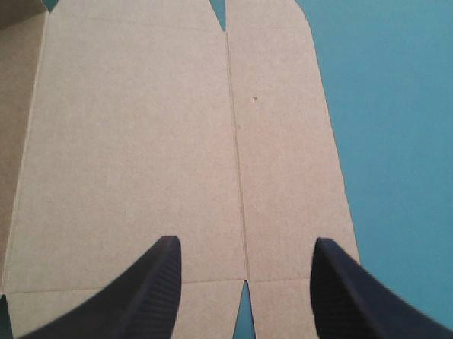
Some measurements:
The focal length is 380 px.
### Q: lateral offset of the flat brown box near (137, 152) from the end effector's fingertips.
10.1 centimeters left

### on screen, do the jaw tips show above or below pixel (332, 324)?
Above

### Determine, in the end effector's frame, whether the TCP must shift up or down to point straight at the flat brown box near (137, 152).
Down

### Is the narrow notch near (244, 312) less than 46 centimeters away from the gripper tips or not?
Yes

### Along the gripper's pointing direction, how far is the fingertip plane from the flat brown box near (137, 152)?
About 23.2 centimeters

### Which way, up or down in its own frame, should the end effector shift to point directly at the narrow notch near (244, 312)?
Down

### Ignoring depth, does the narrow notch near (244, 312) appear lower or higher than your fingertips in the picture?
Lower

